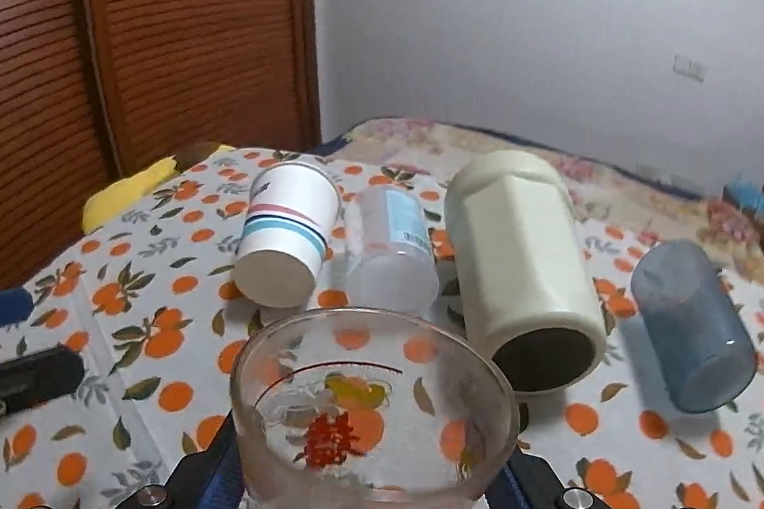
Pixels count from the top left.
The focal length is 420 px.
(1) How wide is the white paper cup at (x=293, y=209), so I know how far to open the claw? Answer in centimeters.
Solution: Around 5.3 centimeters across.
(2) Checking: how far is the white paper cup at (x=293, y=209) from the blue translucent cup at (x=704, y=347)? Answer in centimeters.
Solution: ~25.7 centimeters
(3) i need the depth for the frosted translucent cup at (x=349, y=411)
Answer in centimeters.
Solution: The frosted translucent cup at (x=349, y=411) sits about 12.6 centimeters away.
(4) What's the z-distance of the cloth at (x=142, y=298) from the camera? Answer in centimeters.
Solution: Estimated at 27.6 centimeters.
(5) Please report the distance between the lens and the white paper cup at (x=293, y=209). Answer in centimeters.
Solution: Depth: 25.3 centimeters.
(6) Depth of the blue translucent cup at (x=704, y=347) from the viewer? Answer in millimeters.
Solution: 171 millimeters from the camera.
